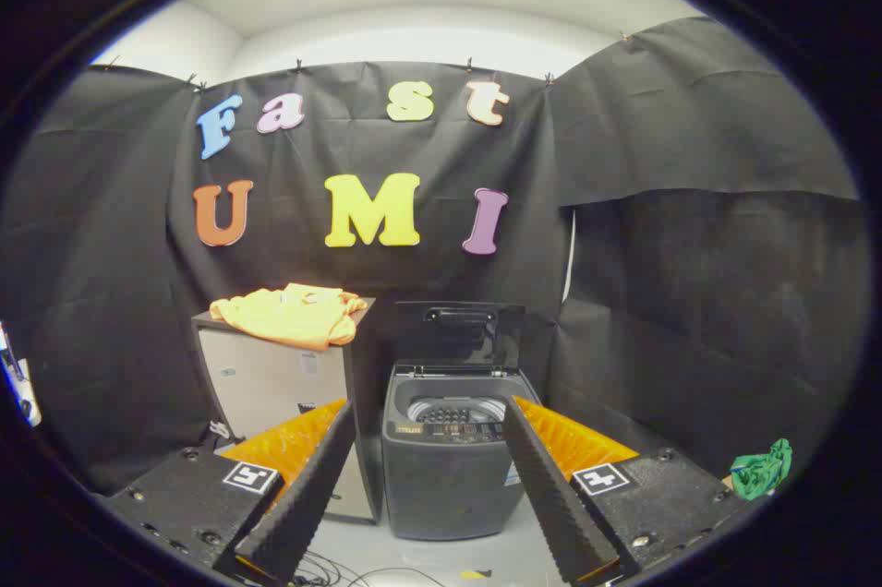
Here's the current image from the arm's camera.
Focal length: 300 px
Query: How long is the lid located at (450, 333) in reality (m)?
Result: Along its longest axis, the lid located at (450, 333) measures 0.360 m.
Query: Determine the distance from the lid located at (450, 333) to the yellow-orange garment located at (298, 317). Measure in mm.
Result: The lid located at (450, 333) and the yellow-orange garment located at (298, 317) are 430 mm apart.
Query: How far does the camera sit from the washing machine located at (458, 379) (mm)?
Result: The distance from the camera to the washing machine located at (458, 379) is 831 mm.
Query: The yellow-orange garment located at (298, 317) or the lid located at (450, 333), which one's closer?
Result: The lid located at (450, 333) and the yellow-orange garment located at (298, 317) differ in depth, and the closer of them is the yellow-orange garment.
